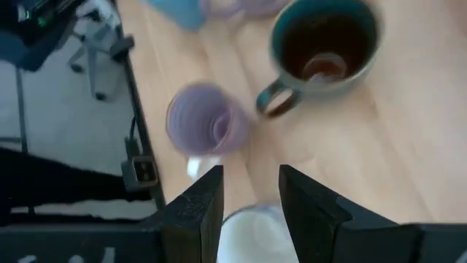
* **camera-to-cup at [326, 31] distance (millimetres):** 267
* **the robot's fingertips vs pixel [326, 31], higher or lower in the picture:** lower
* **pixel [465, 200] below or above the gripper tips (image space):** below
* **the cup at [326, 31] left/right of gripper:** right
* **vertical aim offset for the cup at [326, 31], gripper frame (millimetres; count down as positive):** -69
